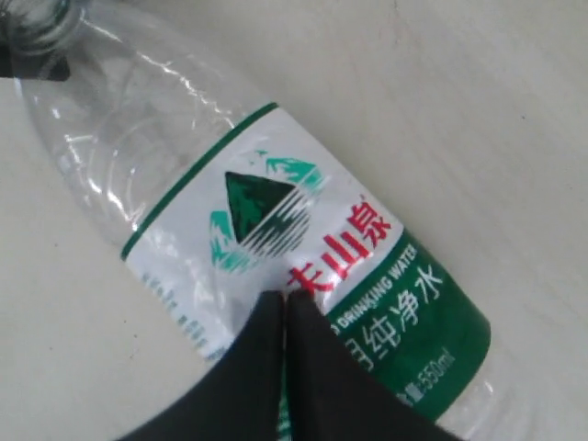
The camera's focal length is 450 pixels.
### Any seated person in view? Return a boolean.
false

